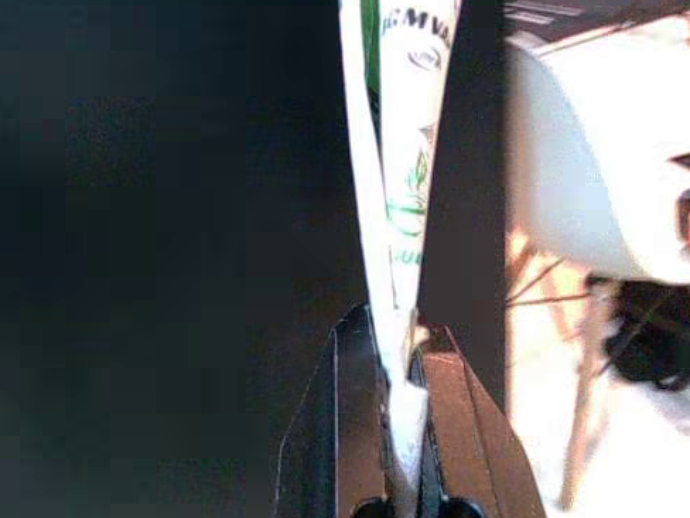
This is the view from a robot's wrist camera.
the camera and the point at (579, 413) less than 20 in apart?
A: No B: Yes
A
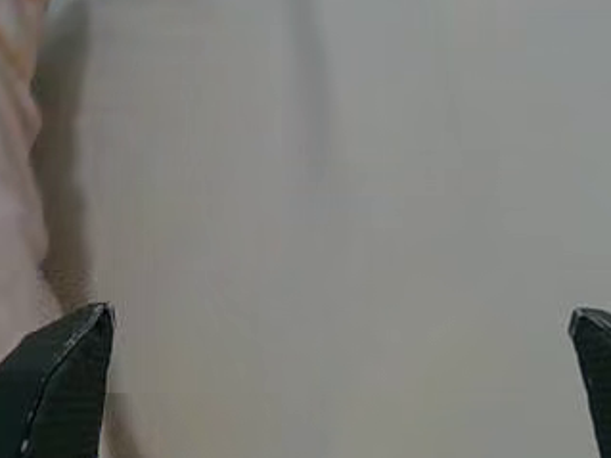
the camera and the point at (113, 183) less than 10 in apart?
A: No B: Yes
A
